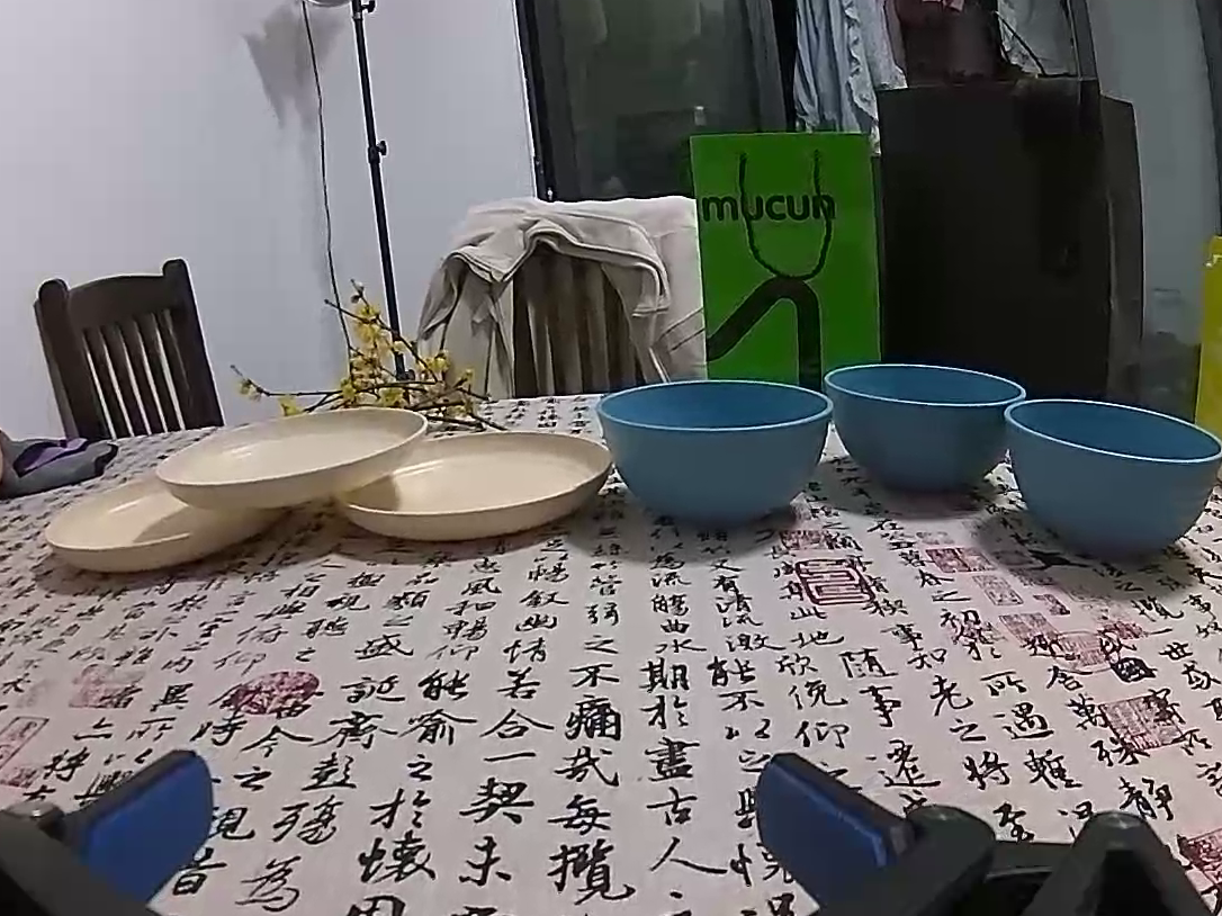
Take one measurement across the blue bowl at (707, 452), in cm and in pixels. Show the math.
Real size ≈ 12.7 cm
Opposite edges: (612, 452), (821, 452)
Apparent size = 821 - 612 = 209 px
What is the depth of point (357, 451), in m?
0.647
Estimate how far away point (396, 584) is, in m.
0.479
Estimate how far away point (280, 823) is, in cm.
28.5
